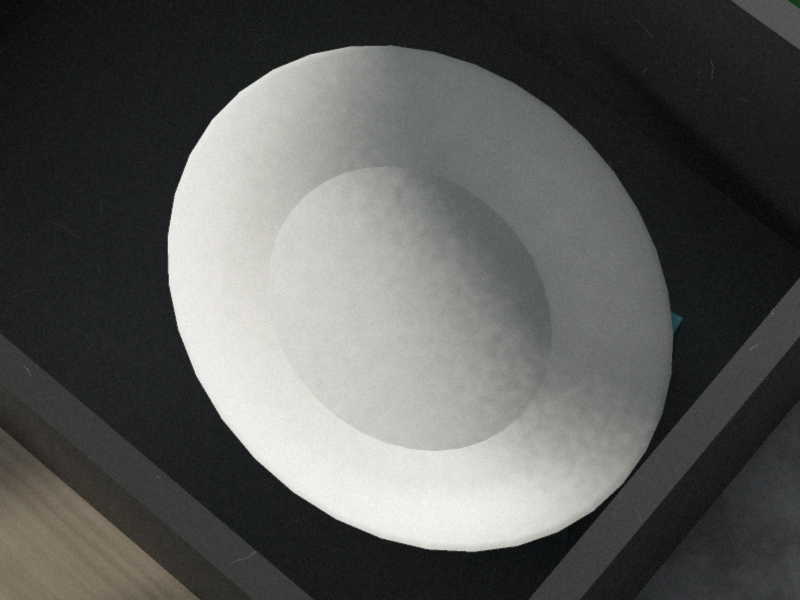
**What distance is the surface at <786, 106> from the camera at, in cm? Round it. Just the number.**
87

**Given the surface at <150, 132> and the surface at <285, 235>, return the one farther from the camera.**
surface at <150, 132>

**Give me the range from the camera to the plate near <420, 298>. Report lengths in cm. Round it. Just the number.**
88

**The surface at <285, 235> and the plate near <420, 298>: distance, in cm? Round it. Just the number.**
6

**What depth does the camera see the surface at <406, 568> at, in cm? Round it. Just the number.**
93

